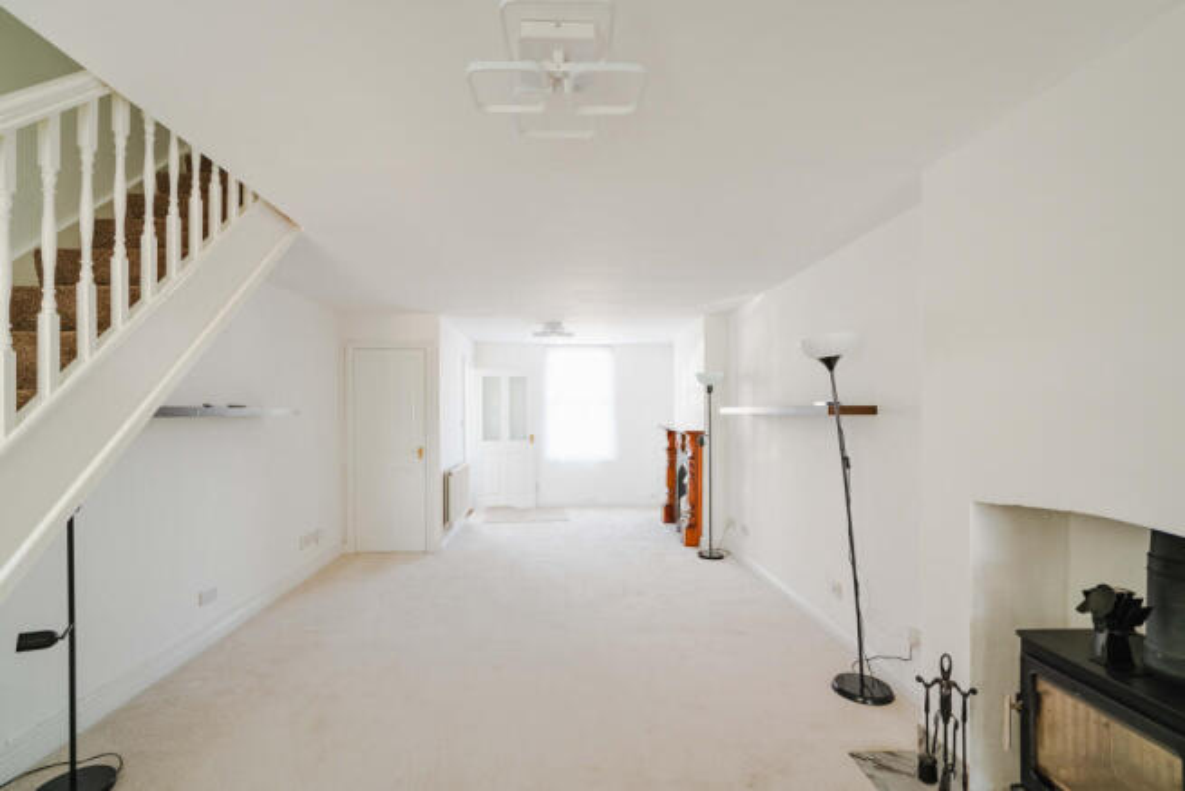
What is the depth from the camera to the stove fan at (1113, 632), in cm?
146.5
